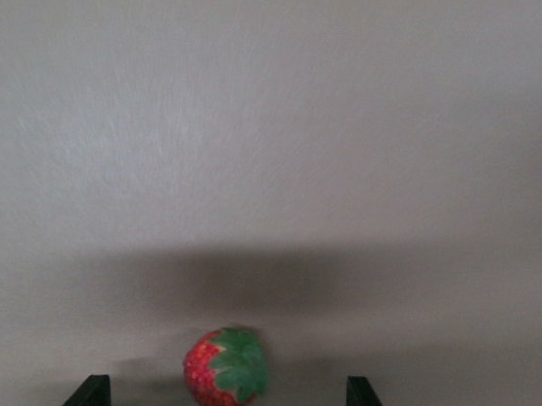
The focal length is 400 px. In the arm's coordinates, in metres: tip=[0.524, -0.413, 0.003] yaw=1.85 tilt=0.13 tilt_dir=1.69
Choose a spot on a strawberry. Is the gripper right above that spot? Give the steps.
Strawberry: pixel (225, 368)
Where the gripper would land: (229, 385)
Error right in the image ≈ -0.001 m
Error up in the image ≈ 0.007 m
Image right, in the arm's axes = (cos(yaw), sin(yaw)) = (cos(1.85), sin(1.85)) = (-0.276, 0.961)
Image up, in the arm's axes = (-sin(yaw), cos(yaw)) = (-0.961, -0.276)
Move = error right * image right + error up * image up = -0.001 * (-0.276, 0.961) + 0.007 * (-0.961, -0.276) = (-0.006, -0.003) m
Target = tip + move = (0.524, -0.413) + (-0.006, -0.003) = (0.518, -0.416) m
Length of the move = sqrt((-0.006)^2 + (-0.003)^2) = 0.007 m
Lined up (within 0.02 m)? 0.007 < 0.02, so yes
